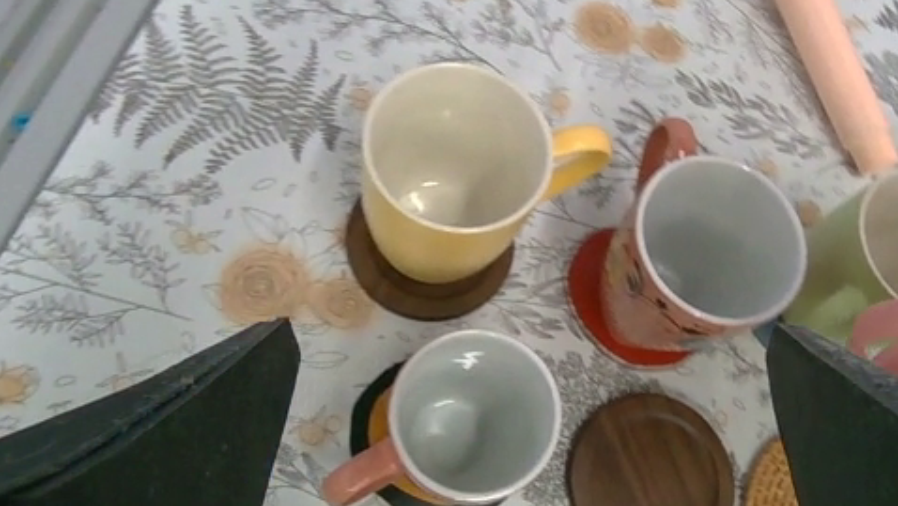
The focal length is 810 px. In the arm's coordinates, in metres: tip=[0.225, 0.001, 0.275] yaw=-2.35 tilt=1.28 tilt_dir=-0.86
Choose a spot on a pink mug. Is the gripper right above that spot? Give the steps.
Pink mug: pixel (705, 260)
Where the gripper would land: (424, 463)
Gap right in the image ≈ 0.148 m
Gap up in the image ≈ 0.115 m
Image right, in the arm's axes = (cos(yaw), sin(yaw)) = (cos(-2.35), sin(-2.35)) = (-0.703, -0.711)
Image up, in the arm's axes = (-sin(yaw), cos(yaw)) = (0.711, -0.703)
Move = gap right · image right + gap up · image up = 0.148 · (-0.703, -0.711) + 0.115 · (0.711, -0.703) = (-0.022, -0.186) m
Goal = tip + move = (0.225, 0.001) + (-0.022, -0.186) = (0.203, -0.185) m
Distance to move = √((-0.022)² + (-0.186)²) = 0.187 m
Lined up (within 0.02 m)? 0.187 ≥ 0.02, so no
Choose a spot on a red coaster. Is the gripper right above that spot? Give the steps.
Red coaster: pixel (585, 279)
Where the gripper would land: (424, 463)
Gap right in the image ≈ 0.093 m
Gap up in the image ≈ 0.113 m
Image right, in the arm's axes = (cos(yaw), sin(yaw)) = (cos(-2.35), sin(-2.35)) = (-0.703, -0.711)
Image up, in the arm's axes = (-sin(yaw), cos(yaw)) = (0.711, -0.703)
Move = gap right · image right + gap up · image up = 0.093 · (-0.703, -0.711) + 0.113 · (0.711, -0.703) = (0.015, -0.146) m
Goal = tip + move = (0.225, 0.001) + (0.015, -0.146) = (0.240, -0.145) m
Distance to move = √(0.015² + (-0.146)²) = 0.147 m
Lined up (within 0.02 m)? 0.147 ≥ 0.02, so no
